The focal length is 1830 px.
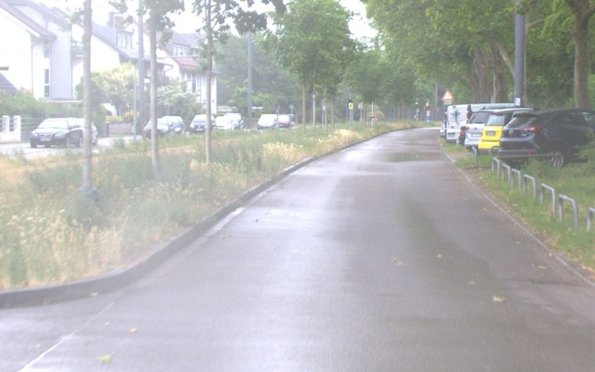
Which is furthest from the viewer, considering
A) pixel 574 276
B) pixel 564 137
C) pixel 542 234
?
pixel 564 137

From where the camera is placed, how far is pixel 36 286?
14930 mm

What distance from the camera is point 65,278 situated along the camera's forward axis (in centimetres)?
1538

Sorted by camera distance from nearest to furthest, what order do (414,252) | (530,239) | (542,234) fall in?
(414,252)
(530,239)
(542,234)

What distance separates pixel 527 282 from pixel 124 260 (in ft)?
13.0

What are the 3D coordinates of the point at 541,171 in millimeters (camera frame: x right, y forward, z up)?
(5261, 39220, 318)

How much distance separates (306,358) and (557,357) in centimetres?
170

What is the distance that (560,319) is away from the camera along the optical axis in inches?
568

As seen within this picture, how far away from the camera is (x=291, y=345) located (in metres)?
12.3

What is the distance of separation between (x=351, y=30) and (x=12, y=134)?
5405 centimetres

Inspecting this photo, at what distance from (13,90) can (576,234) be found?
10.4m

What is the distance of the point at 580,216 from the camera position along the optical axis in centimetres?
2573

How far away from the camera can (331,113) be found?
2926 inches

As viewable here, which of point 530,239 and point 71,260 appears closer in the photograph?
point 71,260

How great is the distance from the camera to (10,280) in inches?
579

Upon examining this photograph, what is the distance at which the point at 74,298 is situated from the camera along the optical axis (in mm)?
14672

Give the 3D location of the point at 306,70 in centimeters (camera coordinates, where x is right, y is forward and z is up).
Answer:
(31, 6732, 423)

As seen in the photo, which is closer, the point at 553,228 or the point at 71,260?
the point at 71,260

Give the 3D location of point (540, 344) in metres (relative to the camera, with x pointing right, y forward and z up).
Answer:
(1.71, 12.84, -1.11)

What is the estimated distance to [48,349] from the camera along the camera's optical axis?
14.5 meters

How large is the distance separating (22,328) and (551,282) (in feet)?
19.3

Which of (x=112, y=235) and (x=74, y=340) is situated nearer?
(x=74, y=340)

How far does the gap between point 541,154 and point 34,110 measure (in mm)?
28489
